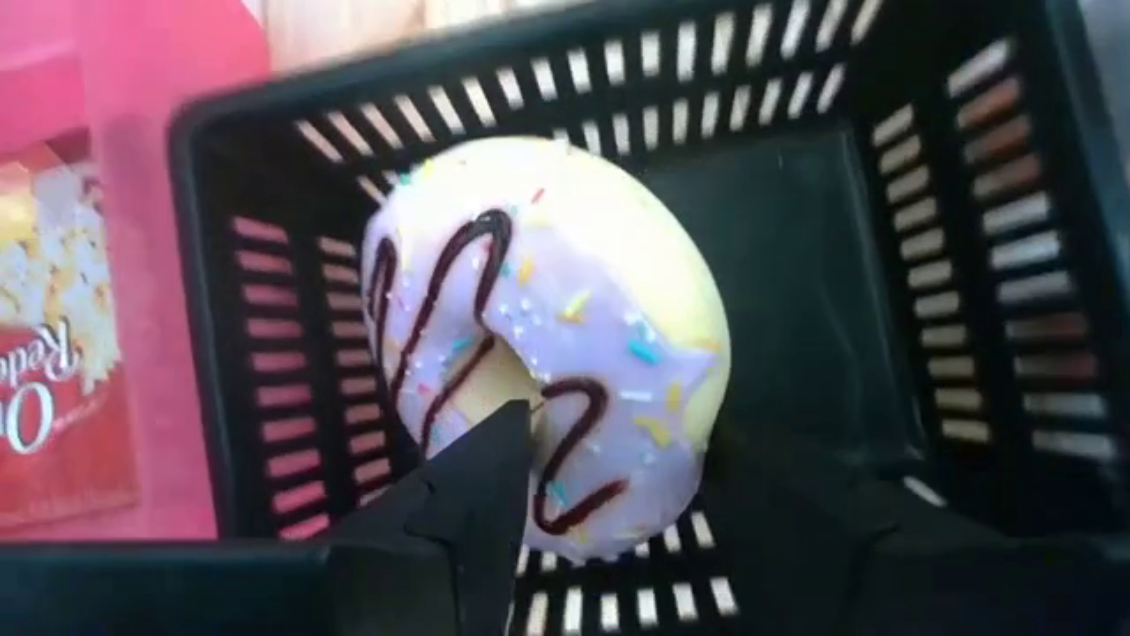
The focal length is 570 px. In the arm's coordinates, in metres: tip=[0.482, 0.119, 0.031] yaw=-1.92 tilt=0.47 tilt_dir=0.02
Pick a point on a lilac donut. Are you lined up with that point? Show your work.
Lilac donut: pixel (539, 327)
Spot straight below the gripper: (621, 423)
Error right in the image ≈ -0.011 m
Error up in the image ≈ 0.017 m
Image right, in the arm's axes = (cos(yaw), sin(yaw)) = (cos(-1.92), sin(-1.92)) = (-0.342, -0.940)
Image up, in the arm's axes = (-sin(yaw), cos(yaw)) = (0.940, -0.342)
Move = error right * image right + error up * image up = -0.011 * (-0.342, -0.940) + 0.017 * (0.940, -0.342) = (0.020, 0.005) m
New position = tip + move = (0.482, 0.119) + (0.020, 0.005) = (0.502, 0.124) m
Distance to move = sqrt(0.020^2 + 0.005^2) = 0.021 m
Lined up (within 0.02 m)? 0.021 >= 0.02, so no
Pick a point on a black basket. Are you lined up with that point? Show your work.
Black basket: pixel (989, 265)
Spot straight below the gripper: (621, 423)
Error right in the image ≈ 0.072 m
Error up in the image ≈ 0.030 m
Image right, in the arm's axes = (cos(yaw), sin(yaw)) = (cos(-1.92), sin(-1.92)) = (-0.342, -0.940)
Image up, in the arm's axes = (-sin(yaw), cos(yaw)) = (0.940, -0.342)
Move = error right * image right + error up * image up = 0.072 * (-0.342, -0.940) + 0.030 * (0.940, -0.342) = (0.004, -0.078) m
New position = tip + move = (0.482, 0.119) + (0.004, -0.078) = (0.486, 0.041) m
Distance to move = sqrt(0.004^2 + (-0.078)^2) = 0.078 m
Lined up (within 0.02 m)? 0.078 >= 0.02, so no
